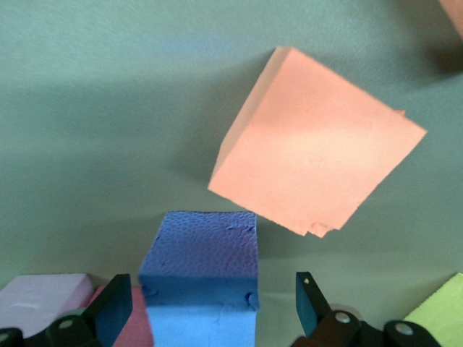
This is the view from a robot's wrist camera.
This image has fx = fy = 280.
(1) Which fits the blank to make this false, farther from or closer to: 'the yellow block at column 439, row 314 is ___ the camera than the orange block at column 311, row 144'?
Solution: Closer to.
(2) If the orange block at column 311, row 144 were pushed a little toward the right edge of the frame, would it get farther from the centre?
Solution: Yes.
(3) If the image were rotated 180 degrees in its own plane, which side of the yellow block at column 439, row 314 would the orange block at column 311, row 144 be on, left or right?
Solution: Right.
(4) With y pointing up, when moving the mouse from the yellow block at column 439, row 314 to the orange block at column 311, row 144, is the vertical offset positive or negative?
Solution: Positive.
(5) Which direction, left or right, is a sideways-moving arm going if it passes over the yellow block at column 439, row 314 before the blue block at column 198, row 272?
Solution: Left.
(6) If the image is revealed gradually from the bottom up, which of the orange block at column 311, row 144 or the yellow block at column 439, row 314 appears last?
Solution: The orange block.
